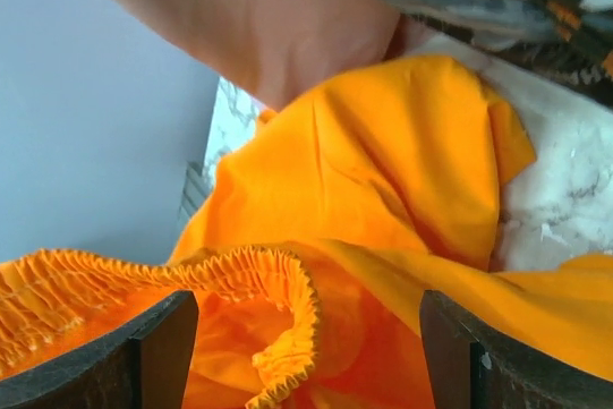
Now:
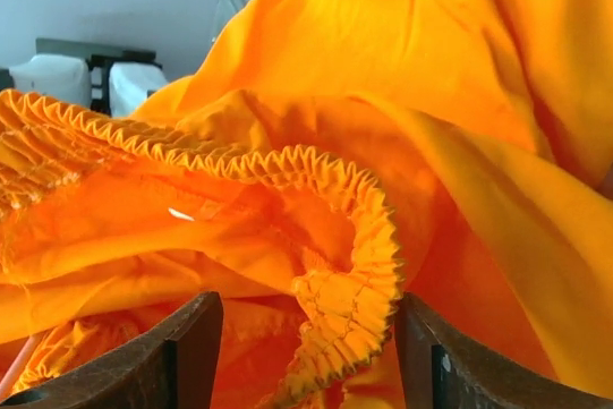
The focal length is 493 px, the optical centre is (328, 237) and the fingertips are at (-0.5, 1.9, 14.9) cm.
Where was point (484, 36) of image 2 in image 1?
[372, 184]
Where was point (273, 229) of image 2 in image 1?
[239, 345]
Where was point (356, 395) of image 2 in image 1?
out of view
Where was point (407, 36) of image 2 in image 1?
[322, 201]
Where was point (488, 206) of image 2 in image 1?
[398, 291]
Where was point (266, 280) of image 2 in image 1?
[235, 383]
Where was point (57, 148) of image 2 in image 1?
[69, 294]
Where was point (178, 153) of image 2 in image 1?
[159, 268]
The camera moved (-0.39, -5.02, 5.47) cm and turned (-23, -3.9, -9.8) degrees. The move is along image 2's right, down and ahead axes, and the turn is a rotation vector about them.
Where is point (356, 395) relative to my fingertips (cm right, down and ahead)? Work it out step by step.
Same point in image 1: out of view, so can't triangulate
Depth by eye: about 14.5 cm
Right of the camera = (x - centre x) * depth / focal length = (356 - 328) * 14.5 / 493 = 0.8 cm
Down from the camera = (y - centre y) * depth / focal length = (395 - 237) * 14.5 / 493 = 4.6 cm
From the fingertips = (right, down, depth) - fingertips = (0.8, 4.6, 14.5) - (-0.5, 1.9, 14.9) = (1.3, 2.7, -0.4) cm
Between the fingers? maybe
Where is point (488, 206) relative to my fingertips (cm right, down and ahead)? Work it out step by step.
Same point in image 1: (398, 291)
Lens distortion: small
Without the rotation = (398, 291) rotated by (23, 3.9, 9.8) degrees = (443, 104)
Shift in y = 104 - 206 = -102 px
Pixels from centre = 104 - 237 = -133 px
Depth = (focal length * move down - pixels from centre * move ahead) / shift = (493 * (-5.02) - (-133) * 5.47) / (-102) = (-2474.86 - (-727.51)) / (-102) = -1747.35 / (-102) = 17.1 cm
Right of the camera = (x - centre x) * depth / focal length = (488 - 328) * 17.1 / 493 = 5.5 cm
Down from the camera = (y - centre y) * depth / focal length = (206 - 237) * 17.1 / 493 = -1.1 cm
From the fingertips = (right, down, depth) - fingertips = (5.5, -1.1, 17.1) - (-0.5, 1.9, 14.9) = (6.0, -3.0, 2.2) cm
Between the fingers? no
